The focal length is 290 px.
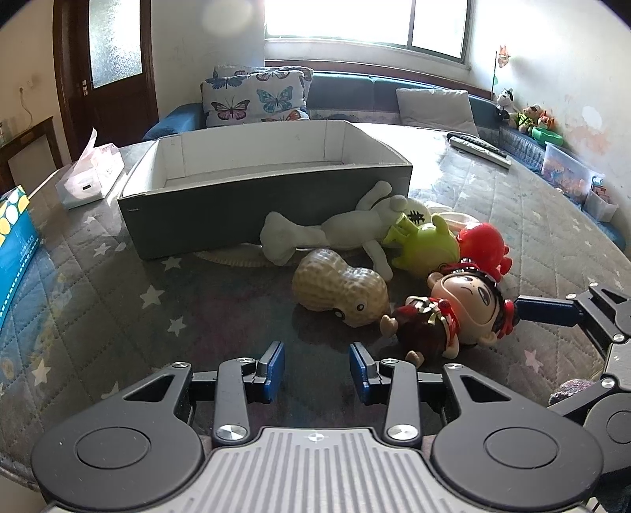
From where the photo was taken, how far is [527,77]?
1516 mm

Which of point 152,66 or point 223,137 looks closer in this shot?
point 223,137

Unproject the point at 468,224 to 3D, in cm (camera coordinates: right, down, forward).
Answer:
(14.5, -4.9, 25.5)

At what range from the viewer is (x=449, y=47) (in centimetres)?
210.3

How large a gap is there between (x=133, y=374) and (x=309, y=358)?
0.13 meters

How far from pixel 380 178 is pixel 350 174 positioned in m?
0.04

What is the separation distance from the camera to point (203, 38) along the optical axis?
1.34 meters

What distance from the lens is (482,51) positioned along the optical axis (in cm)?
187.2

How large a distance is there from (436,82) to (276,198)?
2705 mm

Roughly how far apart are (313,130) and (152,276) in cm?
30.2

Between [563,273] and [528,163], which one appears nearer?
[563,273]

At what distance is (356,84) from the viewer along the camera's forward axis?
1664 millimetres

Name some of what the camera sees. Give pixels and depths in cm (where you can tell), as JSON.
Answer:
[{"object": "tan peanut", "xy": [343, 292], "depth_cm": 19.4}, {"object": "red toy", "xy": [483, 243], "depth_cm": 23.7}, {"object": "tissue pack", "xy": [89, 174], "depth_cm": 31.5}, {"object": "open grey box", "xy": [221, 209], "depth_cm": 23.7}, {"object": "blue dotted box", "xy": [14, 253]}, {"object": "remote", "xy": [479, 148], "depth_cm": 57.2}]

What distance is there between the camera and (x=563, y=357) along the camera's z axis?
7.36 inches

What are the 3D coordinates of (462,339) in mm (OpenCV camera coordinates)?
(97, 43, 177)

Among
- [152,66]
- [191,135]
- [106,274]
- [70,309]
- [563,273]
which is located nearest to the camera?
[70,309]

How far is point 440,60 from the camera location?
212.8 centimetres

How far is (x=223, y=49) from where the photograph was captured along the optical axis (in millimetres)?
1433
